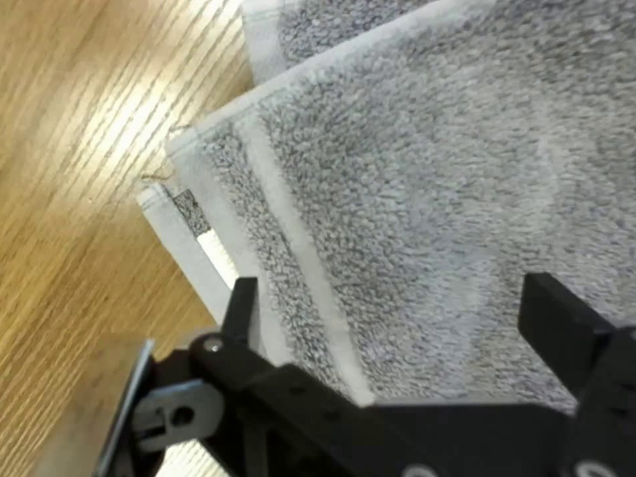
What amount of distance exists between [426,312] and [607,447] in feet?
0.39

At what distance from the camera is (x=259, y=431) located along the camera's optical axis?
0.09m

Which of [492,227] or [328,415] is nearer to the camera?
[328,415]

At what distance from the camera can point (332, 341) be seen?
0.658 feet

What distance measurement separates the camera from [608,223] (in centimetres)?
17.3

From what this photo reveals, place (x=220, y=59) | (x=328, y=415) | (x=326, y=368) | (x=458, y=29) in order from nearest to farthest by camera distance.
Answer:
(x=328, y=415) < (x=458, y=29) < (x=220, y=59) < (x=326, y=368)

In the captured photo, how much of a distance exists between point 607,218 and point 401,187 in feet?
0.24

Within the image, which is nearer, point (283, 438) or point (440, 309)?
point (283, 438)

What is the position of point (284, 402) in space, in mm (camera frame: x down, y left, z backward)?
(29, 6, -87)

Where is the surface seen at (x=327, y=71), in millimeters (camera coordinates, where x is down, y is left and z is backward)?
(-58, -3, -170)

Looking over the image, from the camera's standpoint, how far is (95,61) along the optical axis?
0.19 m

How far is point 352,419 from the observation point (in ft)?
0.27

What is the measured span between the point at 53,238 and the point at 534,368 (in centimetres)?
20.8

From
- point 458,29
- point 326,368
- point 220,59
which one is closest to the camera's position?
point 458,29

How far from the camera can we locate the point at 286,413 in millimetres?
84

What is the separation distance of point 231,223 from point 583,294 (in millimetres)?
135

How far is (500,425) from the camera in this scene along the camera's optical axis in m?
0.09

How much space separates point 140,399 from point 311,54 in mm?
127

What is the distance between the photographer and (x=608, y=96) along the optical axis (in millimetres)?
161

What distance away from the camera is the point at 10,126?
0.649 feet

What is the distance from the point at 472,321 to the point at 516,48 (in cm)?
10.0

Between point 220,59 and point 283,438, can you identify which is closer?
point 283,438

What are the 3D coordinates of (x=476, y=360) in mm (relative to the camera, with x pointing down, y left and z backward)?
(49, -63, -195)
